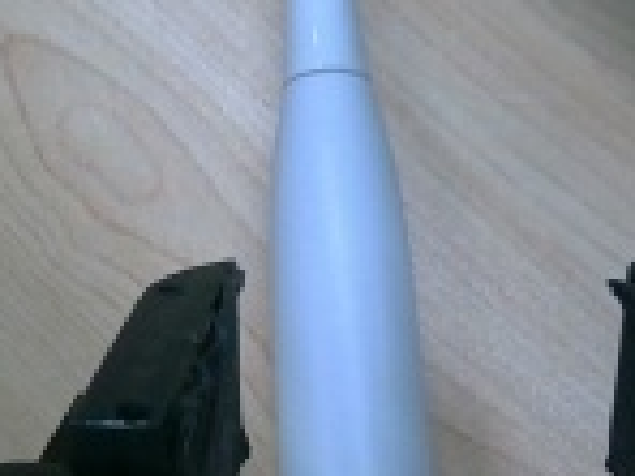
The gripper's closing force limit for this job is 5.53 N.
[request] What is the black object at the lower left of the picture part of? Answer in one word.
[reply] Gripper
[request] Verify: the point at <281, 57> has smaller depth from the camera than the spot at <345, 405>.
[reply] No.
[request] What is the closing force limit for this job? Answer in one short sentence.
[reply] The closing force limit is 5.53 N.
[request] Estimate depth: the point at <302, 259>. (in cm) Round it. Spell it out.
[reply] Sixteen centimetres.
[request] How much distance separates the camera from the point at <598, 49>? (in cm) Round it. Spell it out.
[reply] Eighteen centimetres.
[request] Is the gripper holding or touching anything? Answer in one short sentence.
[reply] No, the gripper doesn't appear to be holding or touching anything.
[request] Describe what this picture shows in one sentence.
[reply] A smooth, pale bluish-white tapered object with a thin seam near its narrow end lies on a light wood-grain surface between two black gripper fingers.
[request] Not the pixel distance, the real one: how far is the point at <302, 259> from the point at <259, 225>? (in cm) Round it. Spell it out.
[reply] Two centimetres.
